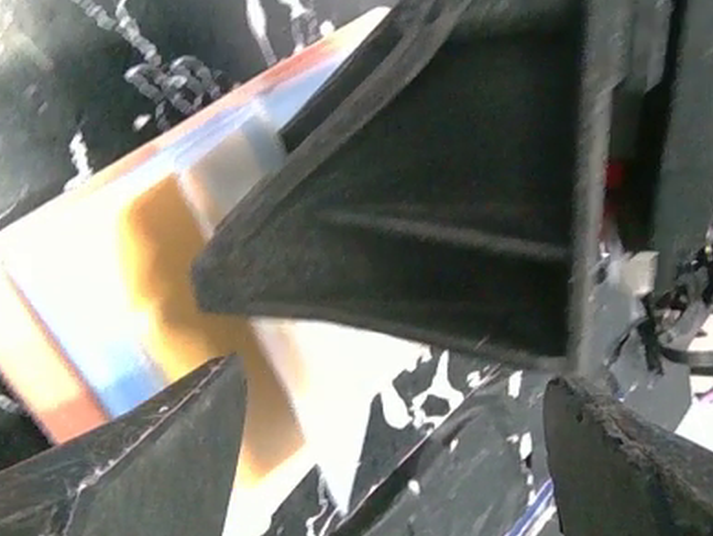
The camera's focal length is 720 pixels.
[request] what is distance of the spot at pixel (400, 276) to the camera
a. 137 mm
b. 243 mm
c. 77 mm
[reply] a. 137 mm
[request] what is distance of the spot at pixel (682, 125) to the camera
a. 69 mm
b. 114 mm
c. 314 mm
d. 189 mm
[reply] b. 114 mm
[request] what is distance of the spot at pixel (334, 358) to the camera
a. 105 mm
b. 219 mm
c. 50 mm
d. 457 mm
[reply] b. 219 mm
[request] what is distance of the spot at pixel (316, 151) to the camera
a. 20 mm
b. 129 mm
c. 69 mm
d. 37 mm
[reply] b. 129 mm
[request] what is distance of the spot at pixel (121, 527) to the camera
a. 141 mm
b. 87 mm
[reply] b. 87 mm
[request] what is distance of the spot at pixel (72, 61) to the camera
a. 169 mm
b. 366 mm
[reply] a. 169 mm
